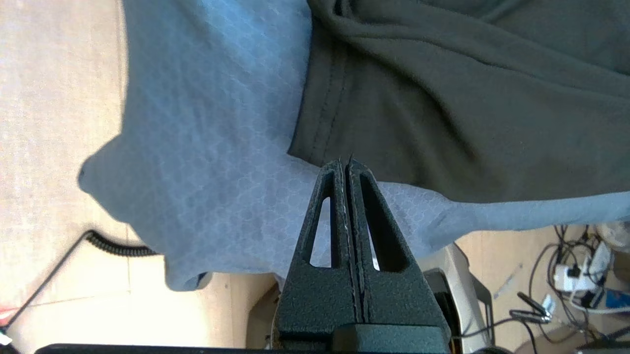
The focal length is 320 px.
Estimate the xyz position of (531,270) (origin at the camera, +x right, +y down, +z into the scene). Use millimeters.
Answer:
(766, 315, 1129)

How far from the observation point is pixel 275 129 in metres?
0.17

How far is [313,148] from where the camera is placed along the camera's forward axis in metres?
0.17

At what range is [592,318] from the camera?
1218 millimetres

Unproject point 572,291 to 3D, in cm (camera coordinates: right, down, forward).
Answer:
(92.4, 39.6, 114.3)

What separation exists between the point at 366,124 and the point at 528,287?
1268 millimetres

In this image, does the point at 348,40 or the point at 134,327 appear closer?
the point at 348,40

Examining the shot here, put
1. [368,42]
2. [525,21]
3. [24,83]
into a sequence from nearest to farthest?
[368,42] < [525,21] < [24,83]

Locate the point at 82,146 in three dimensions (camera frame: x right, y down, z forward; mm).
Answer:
(-438, -67, 601)

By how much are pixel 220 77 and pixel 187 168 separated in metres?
0.05

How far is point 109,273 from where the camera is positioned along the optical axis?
621mm

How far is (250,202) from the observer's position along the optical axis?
0.595ft

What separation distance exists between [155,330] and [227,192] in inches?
24.71

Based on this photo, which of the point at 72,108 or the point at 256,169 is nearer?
the point at 256,169

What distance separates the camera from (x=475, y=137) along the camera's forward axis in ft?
0.56

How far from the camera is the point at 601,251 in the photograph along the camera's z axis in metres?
1.18

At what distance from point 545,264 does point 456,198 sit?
4.054 feet

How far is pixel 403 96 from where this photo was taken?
16.4 centimetres

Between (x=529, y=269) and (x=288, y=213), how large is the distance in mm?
1253

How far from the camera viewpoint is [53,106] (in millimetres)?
581

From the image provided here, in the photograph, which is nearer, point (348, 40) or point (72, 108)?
point (348, 40)

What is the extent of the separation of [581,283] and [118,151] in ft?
4.84

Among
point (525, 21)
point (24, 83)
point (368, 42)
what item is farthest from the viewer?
point (24, 83)
